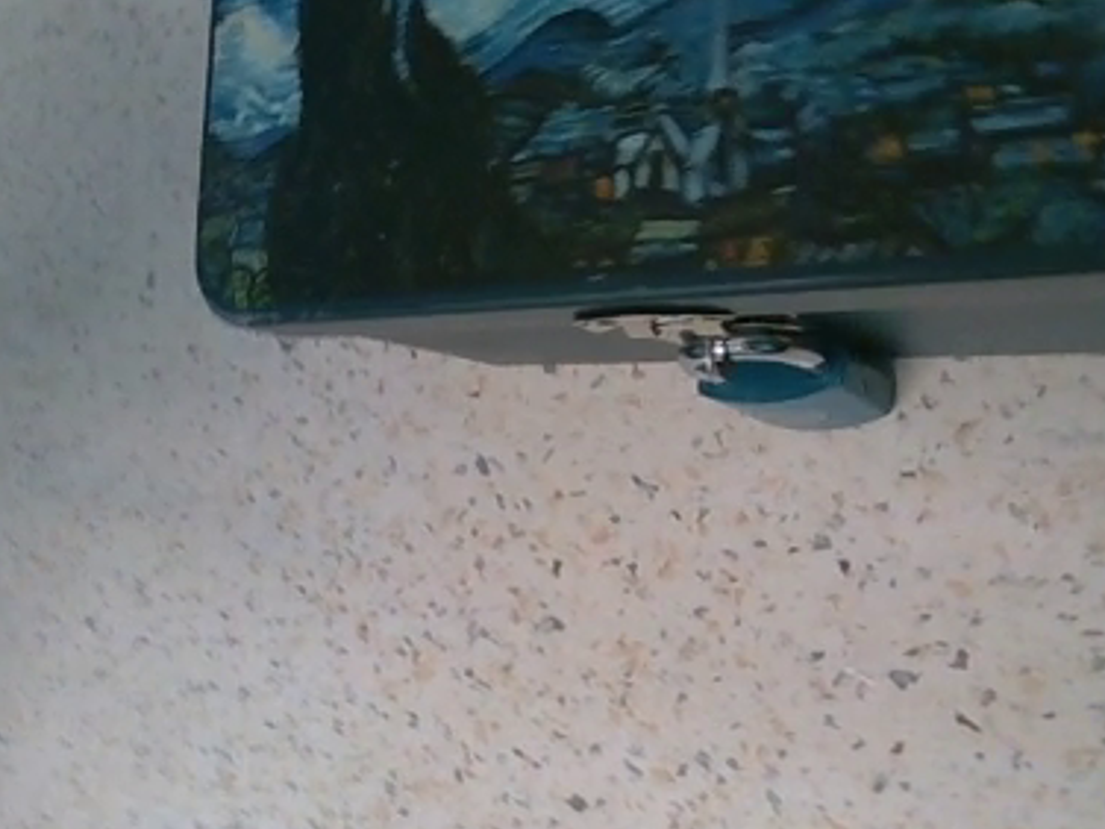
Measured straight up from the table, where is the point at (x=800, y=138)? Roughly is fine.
3 inches

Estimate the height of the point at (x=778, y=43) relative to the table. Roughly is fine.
3 inches

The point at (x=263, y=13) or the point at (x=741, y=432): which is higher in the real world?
The point at (x=263, y=13)

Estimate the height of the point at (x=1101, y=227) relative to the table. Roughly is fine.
3 inches

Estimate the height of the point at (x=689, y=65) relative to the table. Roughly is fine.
3 inches

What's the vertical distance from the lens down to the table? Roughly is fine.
8 inches

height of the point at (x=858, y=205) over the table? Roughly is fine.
3 inches

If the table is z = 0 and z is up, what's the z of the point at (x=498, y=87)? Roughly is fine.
3 inches

